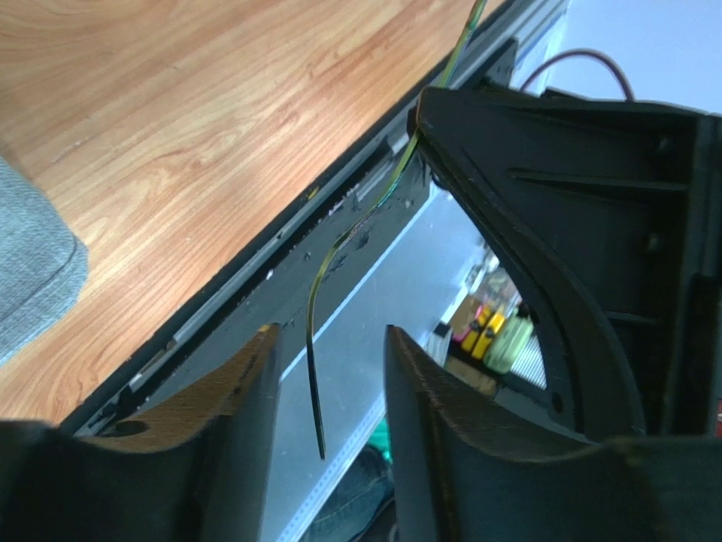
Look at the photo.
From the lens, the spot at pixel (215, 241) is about 10.9 in away.
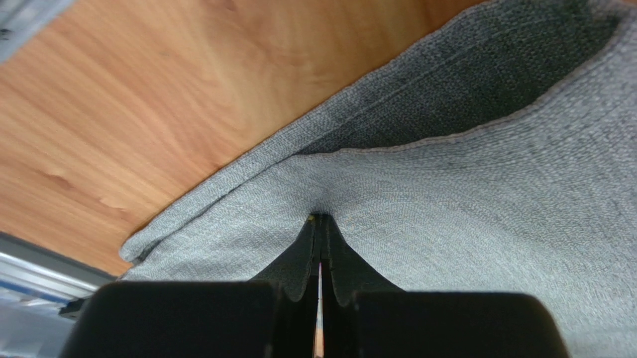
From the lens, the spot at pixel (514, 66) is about 3.3 in away.
